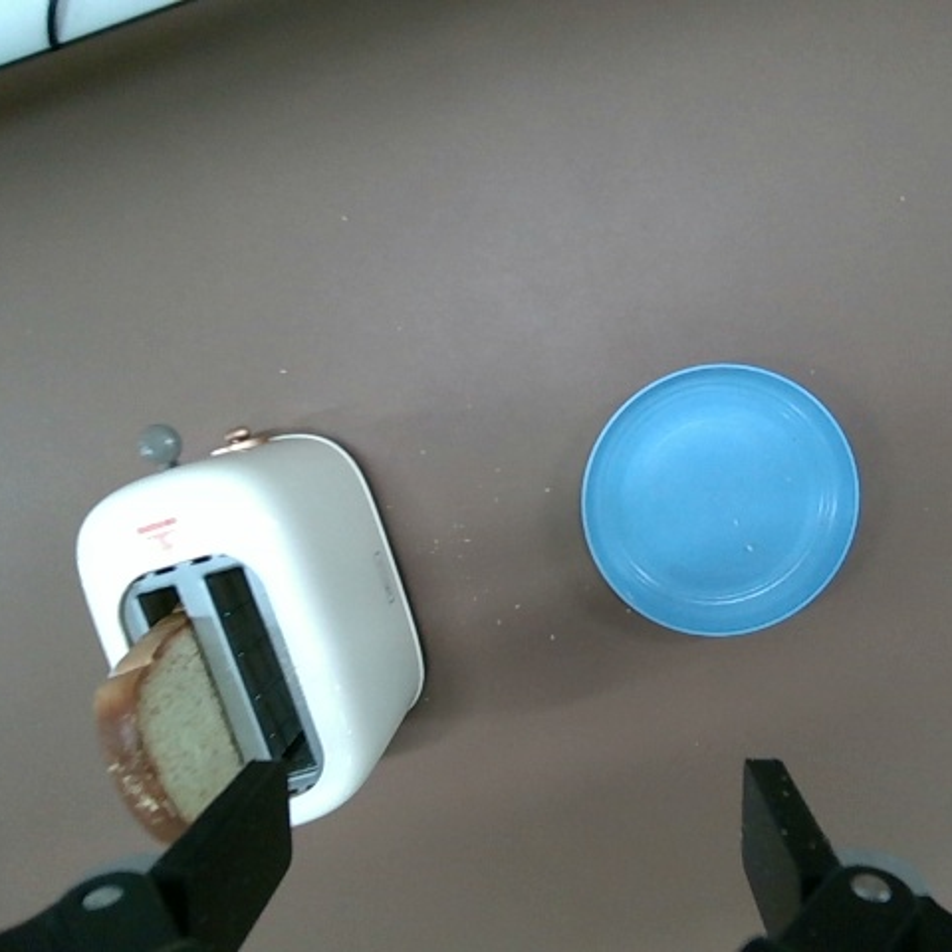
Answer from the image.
Does reaching the slice at (173, 722) mean moving the hand left or right?
left
Left or right of the gripper: the toaster at (306, 576)?
left
What is the depth gap between the gripper fingertips and the toaster at (306, 576), along the approach direction only, in mm?
about 277 millimetres
